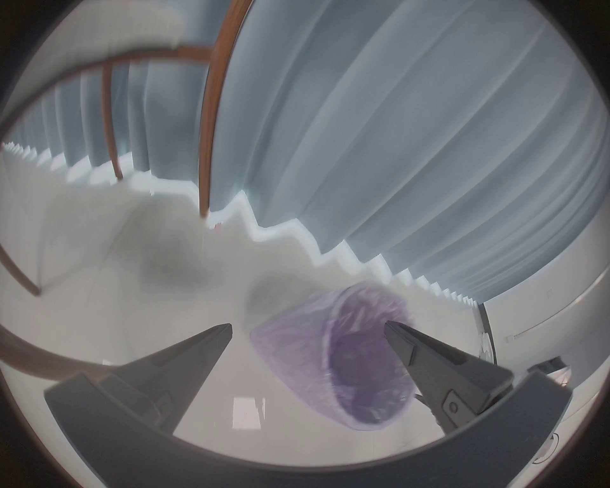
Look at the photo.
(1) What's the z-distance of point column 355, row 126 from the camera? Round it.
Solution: 30 cm
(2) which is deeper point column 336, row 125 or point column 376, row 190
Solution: Point column 376, row 190
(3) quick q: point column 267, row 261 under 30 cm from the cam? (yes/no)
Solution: No
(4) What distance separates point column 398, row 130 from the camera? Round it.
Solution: 27 cm
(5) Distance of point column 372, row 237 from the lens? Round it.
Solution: 53 cm
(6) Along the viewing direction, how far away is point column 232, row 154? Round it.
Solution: 33 cm
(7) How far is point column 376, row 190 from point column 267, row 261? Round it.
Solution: 34 cm
